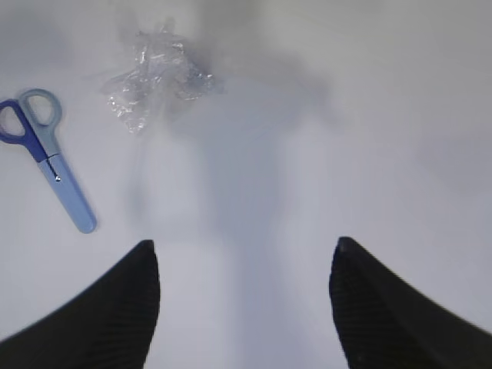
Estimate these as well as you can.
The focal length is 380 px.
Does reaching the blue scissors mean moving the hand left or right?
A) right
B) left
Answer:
B
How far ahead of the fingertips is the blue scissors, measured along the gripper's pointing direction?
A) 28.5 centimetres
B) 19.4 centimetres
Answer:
B
